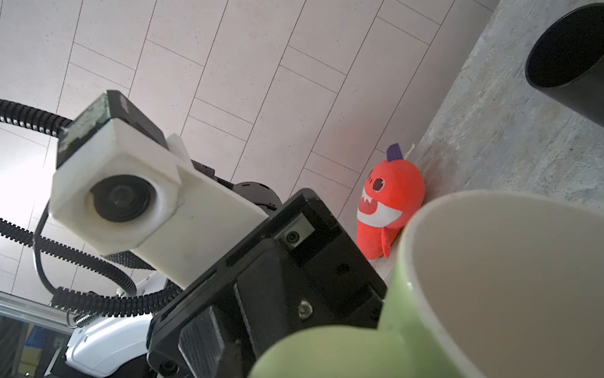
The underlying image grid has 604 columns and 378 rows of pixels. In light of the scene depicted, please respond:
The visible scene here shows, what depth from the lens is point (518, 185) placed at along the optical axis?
47.1 centimetres

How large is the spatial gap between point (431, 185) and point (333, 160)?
215 millimetres

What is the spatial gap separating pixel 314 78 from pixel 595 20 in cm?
43.4

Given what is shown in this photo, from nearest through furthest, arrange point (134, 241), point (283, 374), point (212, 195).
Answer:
point (283, 374) < point (134, 241) < point (212, 195)

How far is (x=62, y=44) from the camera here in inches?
23.79

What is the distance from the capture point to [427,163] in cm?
65.3

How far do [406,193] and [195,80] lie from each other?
44.2cm

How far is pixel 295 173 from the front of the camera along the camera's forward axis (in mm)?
766

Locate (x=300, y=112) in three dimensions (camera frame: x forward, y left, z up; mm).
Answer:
(718, 7, 150)

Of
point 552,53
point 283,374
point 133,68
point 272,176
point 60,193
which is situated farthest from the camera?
point 272,176

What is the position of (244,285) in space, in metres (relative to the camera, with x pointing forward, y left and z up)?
(0.148, 0.025, -0.038)

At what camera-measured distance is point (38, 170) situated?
0.680 meters

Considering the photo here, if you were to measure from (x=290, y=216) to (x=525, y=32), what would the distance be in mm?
553

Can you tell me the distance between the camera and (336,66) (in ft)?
2.271

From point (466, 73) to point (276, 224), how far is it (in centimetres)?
59.3

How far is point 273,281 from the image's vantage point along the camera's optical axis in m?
0.146

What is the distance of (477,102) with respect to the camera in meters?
0.588

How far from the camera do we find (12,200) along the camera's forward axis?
0.696 meters

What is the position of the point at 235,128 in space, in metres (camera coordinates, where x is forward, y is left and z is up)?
(0.713, 0.144, 0.119)

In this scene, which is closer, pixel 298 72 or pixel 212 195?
pixel 212 195

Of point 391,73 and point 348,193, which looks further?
point 348,193

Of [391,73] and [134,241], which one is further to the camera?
[391,73]

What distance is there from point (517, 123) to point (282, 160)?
42.2cm
